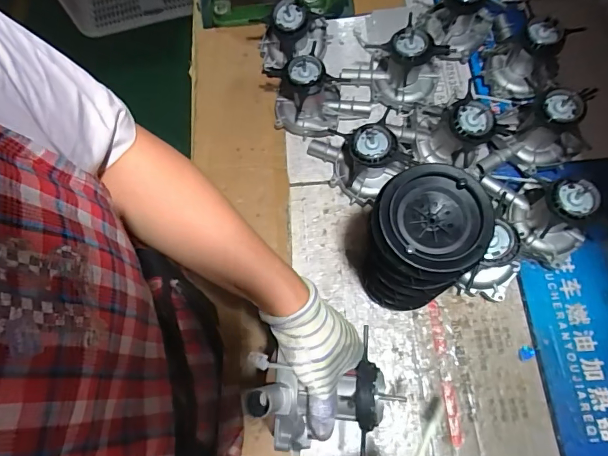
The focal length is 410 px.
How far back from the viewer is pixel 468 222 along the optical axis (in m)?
0.37

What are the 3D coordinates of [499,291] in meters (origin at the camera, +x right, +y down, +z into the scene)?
(0.262, 0.085, 0.550)

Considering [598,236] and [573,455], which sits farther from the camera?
[598,236]

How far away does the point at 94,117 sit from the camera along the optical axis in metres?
0.29

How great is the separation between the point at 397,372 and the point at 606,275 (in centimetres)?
33.1

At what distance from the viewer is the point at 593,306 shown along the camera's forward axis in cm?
56.3

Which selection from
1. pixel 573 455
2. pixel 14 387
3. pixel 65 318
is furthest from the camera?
pixel 573 455

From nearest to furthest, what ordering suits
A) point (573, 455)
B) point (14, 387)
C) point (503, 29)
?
point (14, 387) → point (573, 455) → point (503, 29)

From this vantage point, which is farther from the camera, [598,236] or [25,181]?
[598,236]

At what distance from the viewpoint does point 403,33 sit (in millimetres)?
616

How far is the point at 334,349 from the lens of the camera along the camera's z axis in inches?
14.53

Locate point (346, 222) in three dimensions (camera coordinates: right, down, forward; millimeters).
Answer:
(64, -8, 624)

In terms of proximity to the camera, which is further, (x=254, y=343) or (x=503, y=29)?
(x=503, y=29)

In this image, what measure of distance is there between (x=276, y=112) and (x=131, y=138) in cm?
40.0

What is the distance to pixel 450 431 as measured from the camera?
20.49 inches

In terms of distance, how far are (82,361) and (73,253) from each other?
0.155 feet

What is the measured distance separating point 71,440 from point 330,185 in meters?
0.52

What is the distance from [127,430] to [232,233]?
0.17 meters

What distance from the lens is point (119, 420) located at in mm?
201

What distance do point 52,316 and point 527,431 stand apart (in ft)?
1.84

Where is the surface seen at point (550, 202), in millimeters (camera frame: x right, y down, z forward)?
(315, -33, 523)

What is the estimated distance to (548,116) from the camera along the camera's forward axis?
559mm

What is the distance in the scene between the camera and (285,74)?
0.62 m
